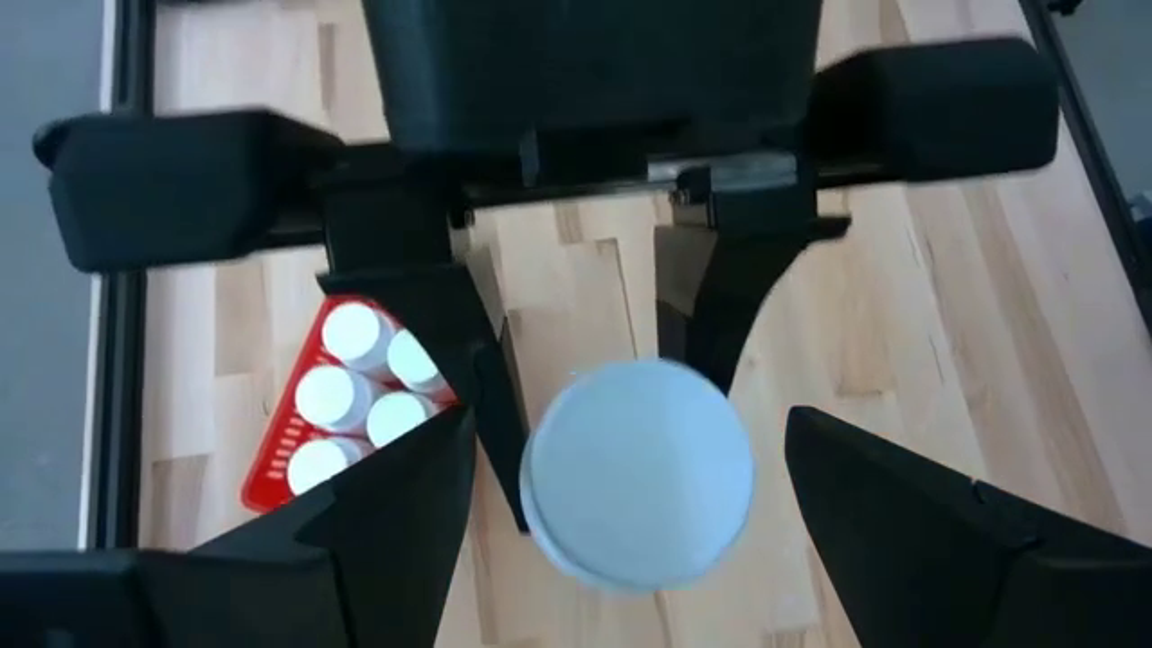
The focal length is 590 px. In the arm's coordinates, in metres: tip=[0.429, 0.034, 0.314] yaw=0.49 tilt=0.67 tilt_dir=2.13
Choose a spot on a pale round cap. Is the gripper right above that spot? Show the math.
Pale round cap: pixel (638, 472)
Going straight down, the gripper lands at: (634, 431)
Gap right in the picture ~ 0.000 m
Gap up in the picture ~ -0.009 m
Picture right, in the arm's axes = (cos(yaw), sin(yaw)) = (cos(0.49), sin(0.49)) = (0.882, 0.471)
Picture up, in the arm's axes = (-sin(yaw), cos(yaw)) = (-0.471, 0.882)
Move = gap right * picture right + gap up * picture up = 0.000 * (0.882, 0.471) + (-0.009) * (-0.471, 0.882) = (0.004, -0.008) m
Goal = tip + move = (0.429, 0.034) + (0.004, -0.008) = (0.433, 0.026) m
Distance to move = sqrt(0.004**2 + (-0.008)**2) = 0.009 m
Lined up (within 0.02 m)? 0.009 < 0.02, so yes
